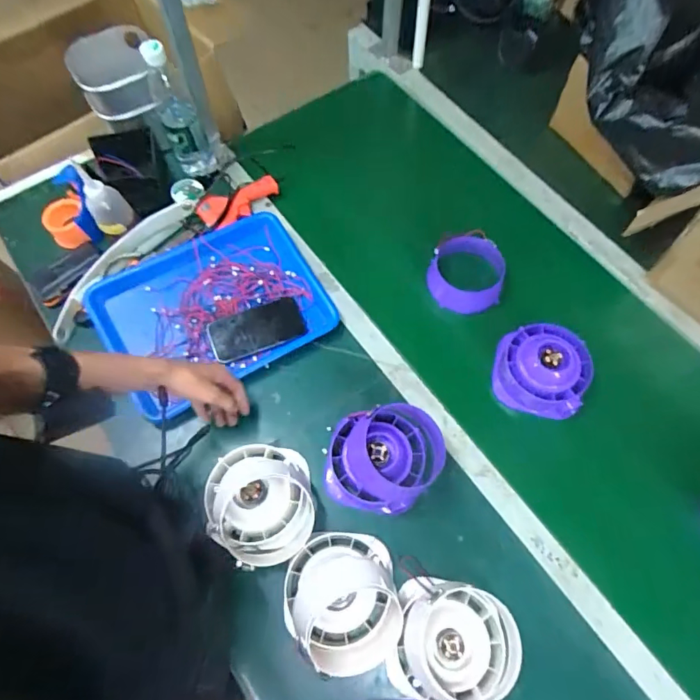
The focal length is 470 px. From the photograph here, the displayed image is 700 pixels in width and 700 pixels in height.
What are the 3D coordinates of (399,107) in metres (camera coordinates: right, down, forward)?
(0.096, -0.462, 0.933)

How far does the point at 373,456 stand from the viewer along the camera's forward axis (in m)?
0.612

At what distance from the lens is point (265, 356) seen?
2.393 feet

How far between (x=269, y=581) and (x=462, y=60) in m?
1.102

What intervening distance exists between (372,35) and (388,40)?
0.121 ft

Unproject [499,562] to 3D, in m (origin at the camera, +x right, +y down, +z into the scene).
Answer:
(0.202, 0.289, 0.617)

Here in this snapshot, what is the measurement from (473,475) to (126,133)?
0.832 m

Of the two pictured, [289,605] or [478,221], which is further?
[478,221]

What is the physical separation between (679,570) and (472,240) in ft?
2.212

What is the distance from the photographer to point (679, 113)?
0.672 meters

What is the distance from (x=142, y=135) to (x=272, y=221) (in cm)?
29.3

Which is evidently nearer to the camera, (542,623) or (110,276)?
(542,623)

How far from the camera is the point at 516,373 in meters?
0.706

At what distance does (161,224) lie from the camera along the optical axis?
2.774ft

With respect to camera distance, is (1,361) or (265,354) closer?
(1,361)

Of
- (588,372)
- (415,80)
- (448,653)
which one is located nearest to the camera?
(448,653)

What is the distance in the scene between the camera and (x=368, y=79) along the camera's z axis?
1012mm

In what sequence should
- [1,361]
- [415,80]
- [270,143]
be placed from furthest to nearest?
1. [415,80]
2. [270,143]
3. [1,361]

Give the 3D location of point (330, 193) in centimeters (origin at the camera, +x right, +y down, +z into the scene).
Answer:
(-3.6, -29.4, 91.5)

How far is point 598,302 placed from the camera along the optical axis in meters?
0.853

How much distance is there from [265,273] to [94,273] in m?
0.283

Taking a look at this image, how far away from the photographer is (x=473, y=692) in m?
0.514

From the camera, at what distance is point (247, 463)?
0.632m
